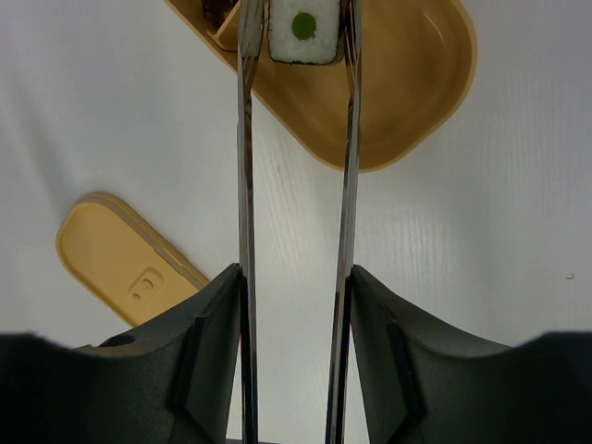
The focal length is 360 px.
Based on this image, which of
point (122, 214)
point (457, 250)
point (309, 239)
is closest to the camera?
point (457, 250)

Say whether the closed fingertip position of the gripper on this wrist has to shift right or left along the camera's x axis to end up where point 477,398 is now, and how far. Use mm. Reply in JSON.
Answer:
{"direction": "right", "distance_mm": 26}

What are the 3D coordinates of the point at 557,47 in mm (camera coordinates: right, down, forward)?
(141, -98, 196)

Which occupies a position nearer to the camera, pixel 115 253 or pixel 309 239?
pixel 309 239

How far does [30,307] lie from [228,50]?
1.183 feet

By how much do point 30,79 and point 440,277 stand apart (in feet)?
1.15

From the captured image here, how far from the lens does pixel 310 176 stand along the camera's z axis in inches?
10.14

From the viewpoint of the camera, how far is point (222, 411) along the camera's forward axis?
10.8 cm

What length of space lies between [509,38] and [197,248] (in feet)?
0.85

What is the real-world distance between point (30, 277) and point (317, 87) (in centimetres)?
34.9

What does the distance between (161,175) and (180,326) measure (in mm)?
227

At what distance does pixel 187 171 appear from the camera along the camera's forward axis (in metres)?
0.28

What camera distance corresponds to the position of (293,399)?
1.128ft

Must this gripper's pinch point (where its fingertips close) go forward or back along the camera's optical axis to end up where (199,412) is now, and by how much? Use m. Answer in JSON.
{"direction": "back", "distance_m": 0.067}

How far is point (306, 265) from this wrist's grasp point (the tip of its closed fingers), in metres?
0.14

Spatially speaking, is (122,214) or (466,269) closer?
(466,269)

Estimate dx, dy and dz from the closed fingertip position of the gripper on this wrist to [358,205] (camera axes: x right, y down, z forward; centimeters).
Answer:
(4.3, -3.4, 10.8)

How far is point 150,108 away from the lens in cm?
26.7

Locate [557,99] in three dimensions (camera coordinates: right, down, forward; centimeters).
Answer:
(14.7, -7.2, 20.5)

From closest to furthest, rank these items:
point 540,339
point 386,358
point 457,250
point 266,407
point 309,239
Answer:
point 540,339
point 386,358
point 457,250
point 309,239
point 266,407

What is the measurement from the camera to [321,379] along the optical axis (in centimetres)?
32.6

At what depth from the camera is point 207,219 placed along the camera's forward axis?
292mm

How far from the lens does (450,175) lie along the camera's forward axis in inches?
9.21

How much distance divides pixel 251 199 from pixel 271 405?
0.21 metres

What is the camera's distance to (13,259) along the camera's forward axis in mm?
365

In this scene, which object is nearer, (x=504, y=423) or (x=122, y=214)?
(x=504, y=423)

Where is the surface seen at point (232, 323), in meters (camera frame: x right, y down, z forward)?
(-0.022, 0.032, 0.121)
